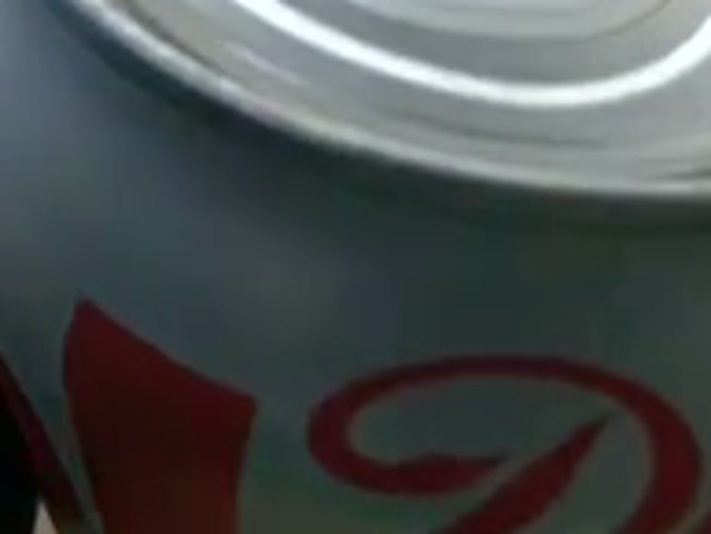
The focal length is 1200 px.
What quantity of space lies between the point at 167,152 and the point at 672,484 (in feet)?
0.108

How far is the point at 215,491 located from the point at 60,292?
16 millimetres

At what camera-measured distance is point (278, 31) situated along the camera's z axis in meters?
0.062

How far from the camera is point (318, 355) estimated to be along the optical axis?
0.065 meters

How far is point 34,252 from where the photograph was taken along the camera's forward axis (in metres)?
0.068

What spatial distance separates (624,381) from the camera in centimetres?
6.3

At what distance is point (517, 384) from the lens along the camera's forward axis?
64 millimetres

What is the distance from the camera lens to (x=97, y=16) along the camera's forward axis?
0.192 ft

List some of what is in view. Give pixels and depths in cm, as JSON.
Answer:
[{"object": "silver Diet-labelled can", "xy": [521, 189], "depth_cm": 5.7}]

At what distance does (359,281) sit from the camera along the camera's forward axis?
6.2 cm

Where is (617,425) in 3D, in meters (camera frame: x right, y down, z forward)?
(0.014, 0.008, 0.065)

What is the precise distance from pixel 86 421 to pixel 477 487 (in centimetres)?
2.4

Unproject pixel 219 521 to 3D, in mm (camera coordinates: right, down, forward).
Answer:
(-9, 16, 77)

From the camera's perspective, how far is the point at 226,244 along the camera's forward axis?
63mm
